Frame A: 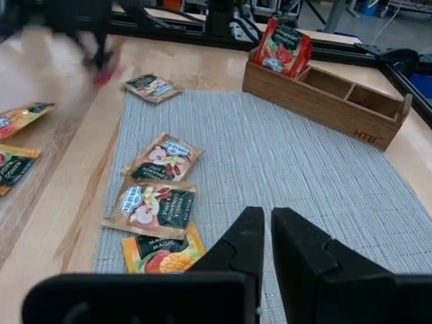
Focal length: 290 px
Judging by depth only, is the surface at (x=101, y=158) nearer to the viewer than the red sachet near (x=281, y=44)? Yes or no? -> Yes
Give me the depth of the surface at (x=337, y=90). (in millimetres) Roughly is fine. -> About 450 mm
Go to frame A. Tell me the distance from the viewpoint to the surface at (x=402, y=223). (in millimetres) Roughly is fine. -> About 303 mm
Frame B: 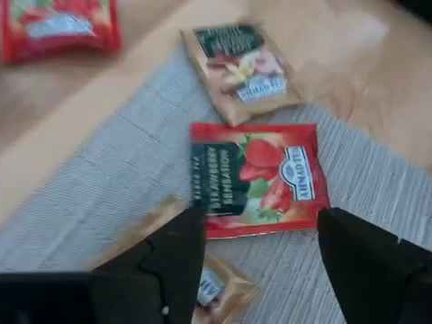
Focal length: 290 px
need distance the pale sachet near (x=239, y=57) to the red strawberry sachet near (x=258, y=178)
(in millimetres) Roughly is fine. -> About 85 mm
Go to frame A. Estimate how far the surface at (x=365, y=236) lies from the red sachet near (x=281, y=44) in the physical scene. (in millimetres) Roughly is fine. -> About 299 mm
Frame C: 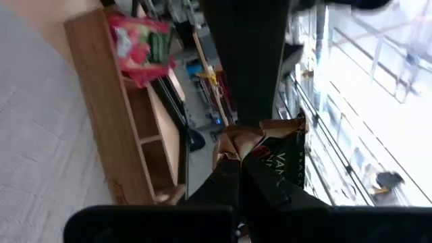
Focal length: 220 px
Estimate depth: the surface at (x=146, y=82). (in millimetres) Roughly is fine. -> About 291 mm
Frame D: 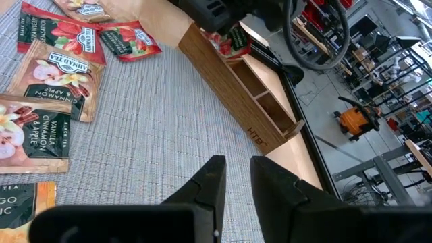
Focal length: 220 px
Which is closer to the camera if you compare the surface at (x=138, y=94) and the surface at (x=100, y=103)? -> The surface at (x=100, y=103)
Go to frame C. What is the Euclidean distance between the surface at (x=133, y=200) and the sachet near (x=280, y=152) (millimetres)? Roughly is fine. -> About 204 mm
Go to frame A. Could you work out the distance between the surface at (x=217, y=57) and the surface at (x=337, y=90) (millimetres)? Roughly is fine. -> About 238 mm
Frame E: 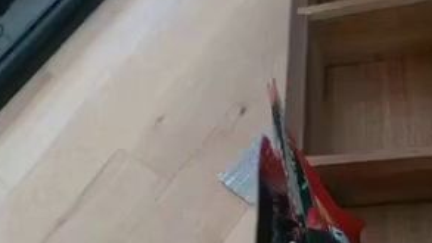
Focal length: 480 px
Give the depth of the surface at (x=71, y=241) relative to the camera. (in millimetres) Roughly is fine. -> About 248 mm
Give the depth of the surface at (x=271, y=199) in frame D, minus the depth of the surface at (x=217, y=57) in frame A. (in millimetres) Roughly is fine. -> -485 mm
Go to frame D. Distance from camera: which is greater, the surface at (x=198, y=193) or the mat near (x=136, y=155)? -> The mat near (x=136, y=155)
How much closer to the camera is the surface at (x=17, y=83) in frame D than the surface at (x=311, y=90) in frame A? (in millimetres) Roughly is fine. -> 236 mm
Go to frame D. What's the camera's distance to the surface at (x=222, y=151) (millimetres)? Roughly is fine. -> About 299 mm
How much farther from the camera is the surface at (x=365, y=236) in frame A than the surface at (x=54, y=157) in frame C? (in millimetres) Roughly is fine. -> 96 mm
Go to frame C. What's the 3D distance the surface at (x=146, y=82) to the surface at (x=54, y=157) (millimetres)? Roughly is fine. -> About 140 mm
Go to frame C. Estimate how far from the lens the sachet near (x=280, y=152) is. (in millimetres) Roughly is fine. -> About 108 mm
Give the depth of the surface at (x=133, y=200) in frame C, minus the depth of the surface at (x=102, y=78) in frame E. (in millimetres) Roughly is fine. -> -67 mm
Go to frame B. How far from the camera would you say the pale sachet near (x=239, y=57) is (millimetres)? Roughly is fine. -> About 191 mm
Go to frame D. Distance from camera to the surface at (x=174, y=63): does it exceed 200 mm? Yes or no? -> Yes
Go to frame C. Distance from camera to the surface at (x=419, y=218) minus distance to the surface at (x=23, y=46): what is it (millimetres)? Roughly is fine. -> About -155 mm
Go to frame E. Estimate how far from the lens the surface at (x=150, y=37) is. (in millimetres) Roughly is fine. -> About 320 mm
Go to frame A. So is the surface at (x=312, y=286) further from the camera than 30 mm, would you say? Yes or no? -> Yes
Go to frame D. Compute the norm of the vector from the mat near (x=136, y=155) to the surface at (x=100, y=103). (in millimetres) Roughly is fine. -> About 66 mm
